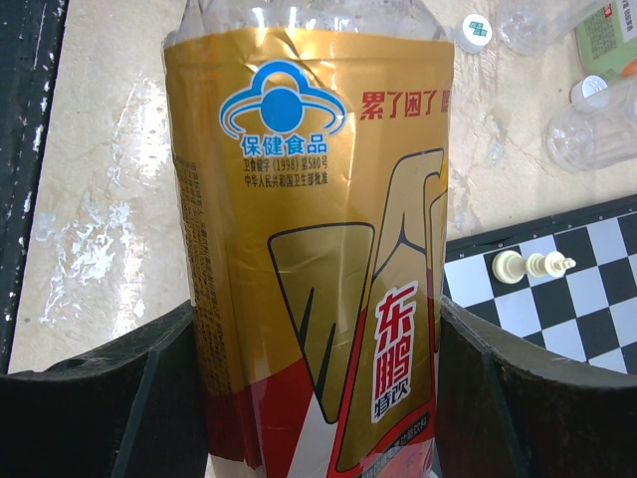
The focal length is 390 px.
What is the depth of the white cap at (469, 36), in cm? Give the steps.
Actual size ≈ 3.3 cm
Edge pixels: (460, 46), (487, 20)
Apparent size = √((487 − 460)² + (46 − 20)²) = 37 px
Depth = focal length × actual size ÷ apparent size = 390 × 3.3 ÷ 37 = 34.8 cm
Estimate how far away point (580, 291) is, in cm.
32.2
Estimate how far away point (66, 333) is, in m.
0.25
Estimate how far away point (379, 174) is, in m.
0.07
